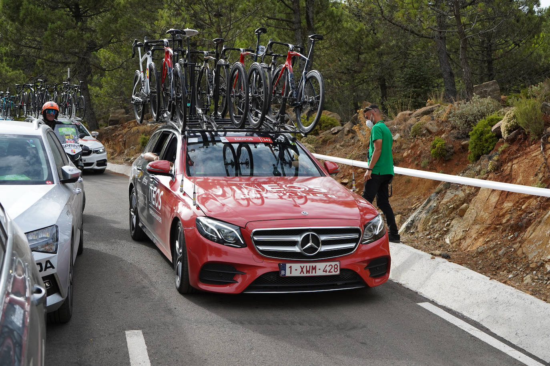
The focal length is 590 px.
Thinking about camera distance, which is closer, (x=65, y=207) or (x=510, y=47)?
(x=65, y=207)

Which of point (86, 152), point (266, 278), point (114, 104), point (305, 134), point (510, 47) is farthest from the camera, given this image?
point (114, 104)

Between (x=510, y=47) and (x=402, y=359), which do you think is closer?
(x=402, y=359)

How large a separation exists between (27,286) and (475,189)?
7.25 meters

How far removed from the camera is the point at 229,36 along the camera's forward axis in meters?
21.9

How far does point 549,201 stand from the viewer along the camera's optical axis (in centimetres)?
718

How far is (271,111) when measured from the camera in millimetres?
9336

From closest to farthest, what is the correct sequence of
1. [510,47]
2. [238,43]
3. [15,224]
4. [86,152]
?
1. [15,224]
2. [86,152]
3. [238,43]
4. [510,47]

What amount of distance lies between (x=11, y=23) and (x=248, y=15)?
1678 cm

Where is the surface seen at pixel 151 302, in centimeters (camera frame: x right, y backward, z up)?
(-118, -565, -114)

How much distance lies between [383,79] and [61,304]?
27.1 meters

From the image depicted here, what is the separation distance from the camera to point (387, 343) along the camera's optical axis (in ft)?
15.4

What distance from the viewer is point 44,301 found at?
9.65 feet

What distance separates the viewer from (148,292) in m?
5.97

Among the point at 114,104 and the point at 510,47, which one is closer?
the point at 510,47

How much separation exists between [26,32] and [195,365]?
3100 cm

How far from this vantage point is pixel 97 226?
9.77 metres

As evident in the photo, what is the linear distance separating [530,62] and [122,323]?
25115 millimetres

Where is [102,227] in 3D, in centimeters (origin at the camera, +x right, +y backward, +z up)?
(-282, -967, -74)

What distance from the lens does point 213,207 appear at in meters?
5.57

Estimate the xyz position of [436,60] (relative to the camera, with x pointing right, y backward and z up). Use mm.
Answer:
(7492, -27406, 5672)

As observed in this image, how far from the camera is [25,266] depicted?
2938 millimetres

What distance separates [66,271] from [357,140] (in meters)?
11.7
